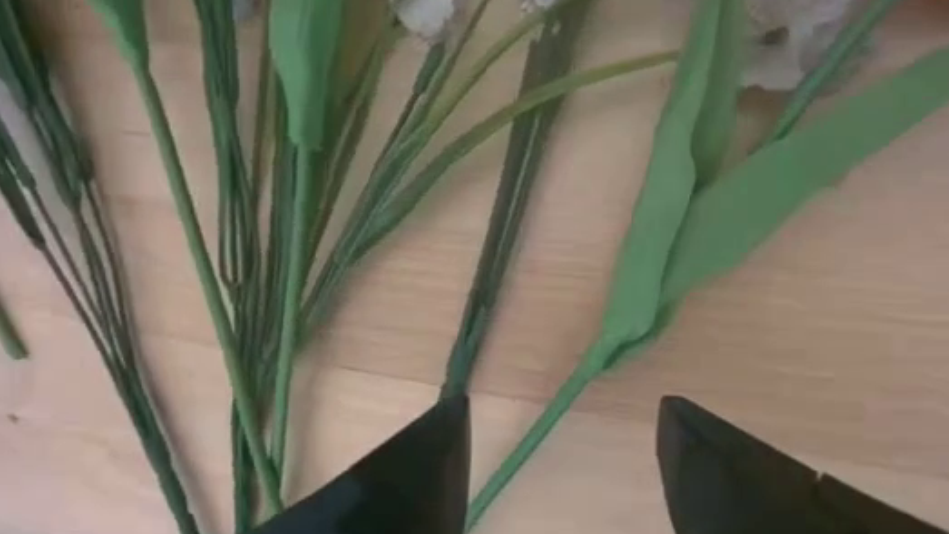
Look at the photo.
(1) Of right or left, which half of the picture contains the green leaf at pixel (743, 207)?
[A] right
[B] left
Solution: [A] right
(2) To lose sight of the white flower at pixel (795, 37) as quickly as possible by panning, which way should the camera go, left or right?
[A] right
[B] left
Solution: [B] left
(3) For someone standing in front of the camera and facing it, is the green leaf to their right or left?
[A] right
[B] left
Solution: [B] left
